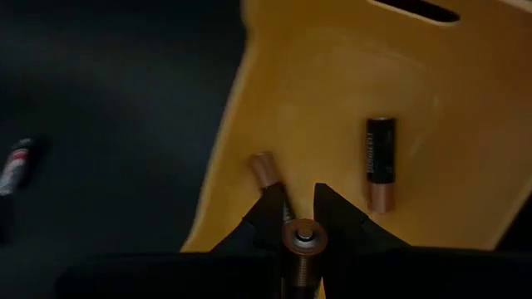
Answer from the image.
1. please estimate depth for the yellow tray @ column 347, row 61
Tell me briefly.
The depth of the yellow tray @ column 347, row 61 is 13.8 cm.
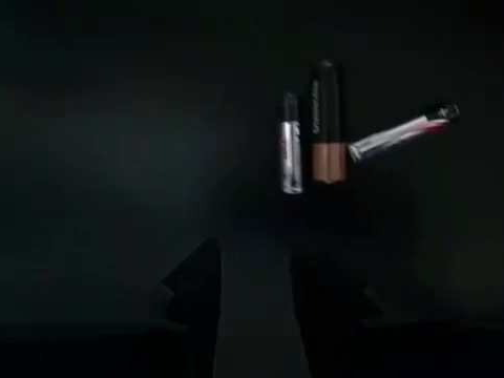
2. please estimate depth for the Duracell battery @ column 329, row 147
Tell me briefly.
The depth of the Duracell battery @ column 329, row 147 is 14.8 cm.
